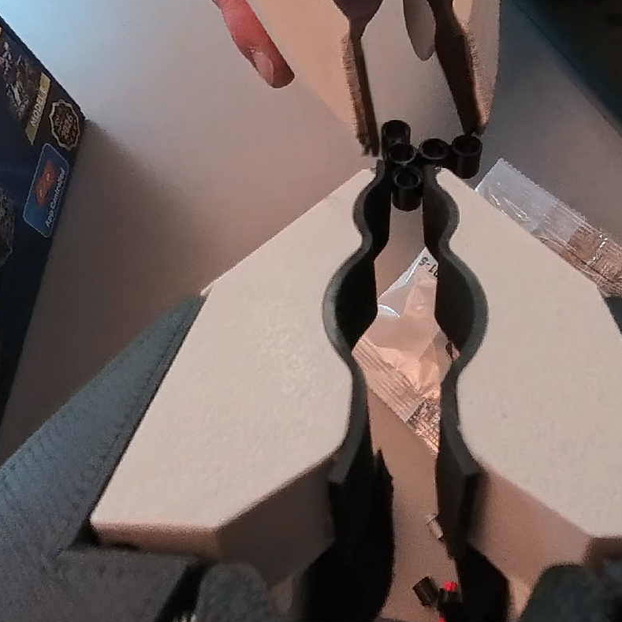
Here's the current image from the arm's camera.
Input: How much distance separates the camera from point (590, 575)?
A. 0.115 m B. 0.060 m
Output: B
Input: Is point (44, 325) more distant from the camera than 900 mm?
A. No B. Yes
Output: A
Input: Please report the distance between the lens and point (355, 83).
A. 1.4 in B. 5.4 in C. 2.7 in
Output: B
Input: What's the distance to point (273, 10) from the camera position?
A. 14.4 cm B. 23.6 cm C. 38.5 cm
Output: A
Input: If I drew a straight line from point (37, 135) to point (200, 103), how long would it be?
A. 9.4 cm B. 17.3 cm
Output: A
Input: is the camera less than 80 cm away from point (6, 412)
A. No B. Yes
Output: B
